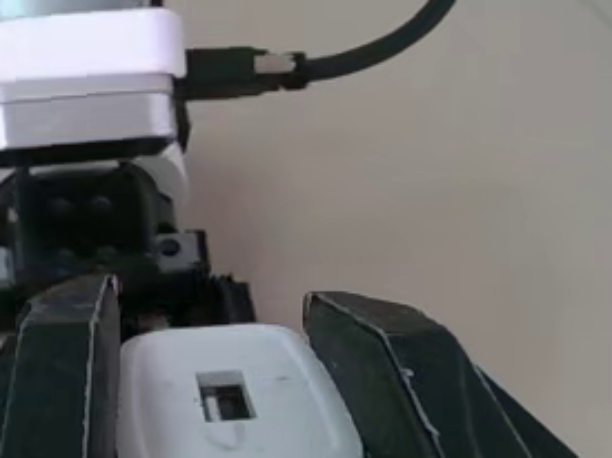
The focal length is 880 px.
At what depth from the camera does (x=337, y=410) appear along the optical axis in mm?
84

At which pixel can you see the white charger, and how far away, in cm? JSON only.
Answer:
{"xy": [230, 452], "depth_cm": 7.7}

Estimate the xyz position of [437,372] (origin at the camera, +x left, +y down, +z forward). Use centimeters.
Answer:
(-1.1, 1.2, 7.7)

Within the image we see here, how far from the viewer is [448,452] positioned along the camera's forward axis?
0.069m

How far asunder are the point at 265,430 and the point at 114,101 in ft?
0.389

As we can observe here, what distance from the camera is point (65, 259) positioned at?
0.713ft

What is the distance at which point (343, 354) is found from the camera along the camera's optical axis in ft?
0.290

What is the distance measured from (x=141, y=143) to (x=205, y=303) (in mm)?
58

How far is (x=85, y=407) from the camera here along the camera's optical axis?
0.222 ft

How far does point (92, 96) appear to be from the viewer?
181mm

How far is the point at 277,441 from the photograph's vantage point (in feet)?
0.259

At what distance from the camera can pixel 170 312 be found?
0.234 meters

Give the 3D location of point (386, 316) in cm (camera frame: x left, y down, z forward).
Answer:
(-0.7, 0.8, 8.8)
